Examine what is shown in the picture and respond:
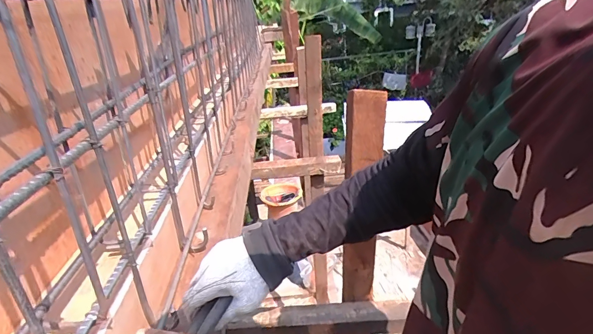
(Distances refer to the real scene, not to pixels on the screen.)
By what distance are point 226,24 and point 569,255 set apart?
62.78 inches

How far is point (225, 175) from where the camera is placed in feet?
3.13

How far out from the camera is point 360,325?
662mm

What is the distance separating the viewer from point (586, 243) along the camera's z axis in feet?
0.48

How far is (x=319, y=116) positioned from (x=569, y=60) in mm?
1073

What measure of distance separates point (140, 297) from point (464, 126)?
45.4 cm

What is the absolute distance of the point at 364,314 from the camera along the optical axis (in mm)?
667

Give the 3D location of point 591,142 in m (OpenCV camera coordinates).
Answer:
(0.130, -0.011, 0.157)

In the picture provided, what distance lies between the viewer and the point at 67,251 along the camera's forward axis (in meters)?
0.53

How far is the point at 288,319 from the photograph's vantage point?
674 millimetres

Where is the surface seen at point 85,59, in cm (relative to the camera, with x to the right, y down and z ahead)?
(-36.2, -18.4, 61.5)

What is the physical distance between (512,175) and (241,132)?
108.7 centimetres

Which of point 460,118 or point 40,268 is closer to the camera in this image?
point 460,118

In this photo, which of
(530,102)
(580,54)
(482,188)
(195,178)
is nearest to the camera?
(580,54)

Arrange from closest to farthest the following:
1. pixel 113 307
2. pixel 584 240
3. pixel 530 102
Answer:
pixel 584 240 → pixel 530 102 → pixel 113 307

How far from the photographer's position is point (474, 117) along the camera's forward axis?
0.913 ft

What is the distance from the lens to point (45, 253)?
0.49 m

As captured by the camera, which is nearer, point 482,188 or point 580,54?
point 580,54

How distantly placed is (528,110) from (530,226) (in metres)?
0.07

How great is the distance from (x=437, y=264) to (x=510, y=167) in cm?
10.9

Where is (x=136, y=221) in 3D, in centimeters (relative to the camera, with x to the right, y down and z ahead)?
(-28.4, 9.6, 63.3)

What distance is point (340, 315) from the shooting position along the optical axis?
672mm

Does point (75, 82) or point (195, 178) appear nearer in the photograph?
point (75, 82)
